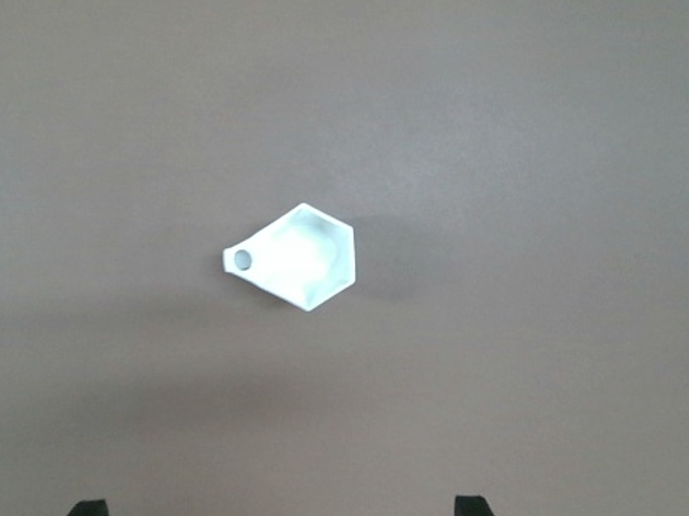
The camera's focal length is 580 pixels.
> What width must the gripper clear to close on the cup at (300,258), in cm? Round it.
I'd put it at 9 centimeters.
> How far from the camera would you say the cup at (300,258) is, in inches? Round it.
That's 20 inches.
